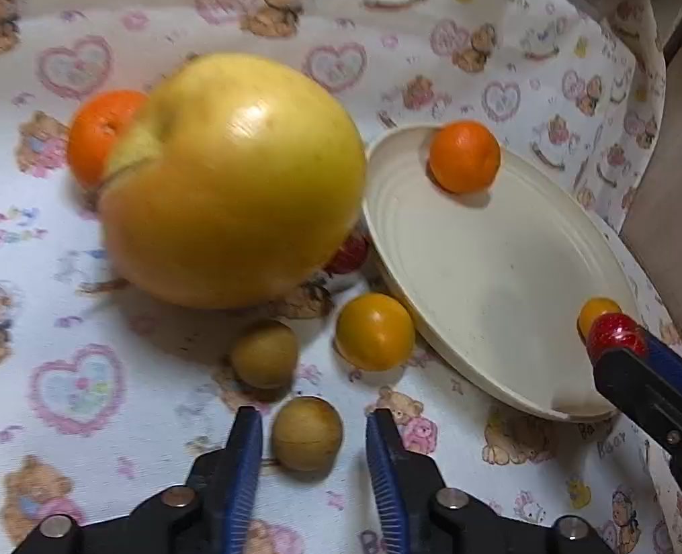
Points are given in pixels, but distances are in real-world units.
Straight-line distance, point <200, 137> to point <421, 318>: 98 millimeters.
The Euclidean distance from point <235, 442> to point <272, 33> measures 179 millimeters.
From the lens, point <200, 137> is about 96 millimeters away.
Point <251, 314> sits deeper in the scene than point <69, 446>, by 53 millimeters.
